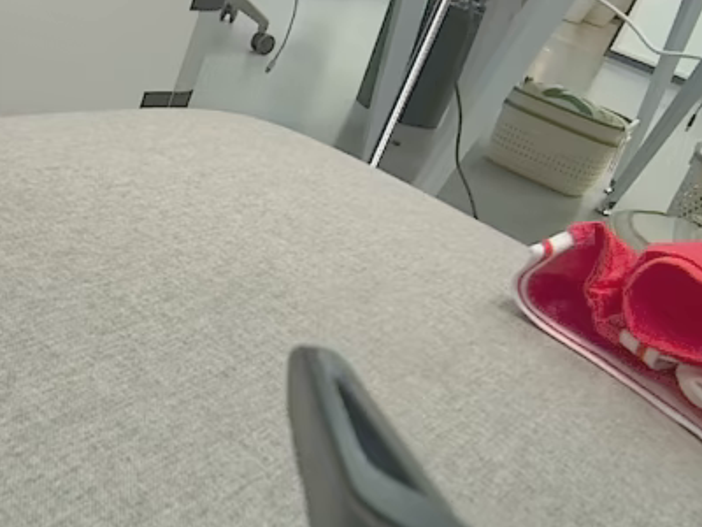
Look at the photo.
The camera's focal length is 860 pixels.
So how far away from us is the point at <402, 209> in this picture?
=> The depth is 0.492 m.
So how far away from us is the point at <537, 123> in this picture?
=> The depth is 1.809 m.
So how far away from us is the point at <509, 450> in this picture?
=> The depth is 0.284 m.
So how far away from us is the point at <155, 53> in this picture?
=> The depth is 0.738 m.
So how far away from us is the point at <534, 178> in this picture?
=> The depth is 1.847 m.
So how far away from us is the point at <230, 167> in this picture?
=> The depth is 0.439 m.
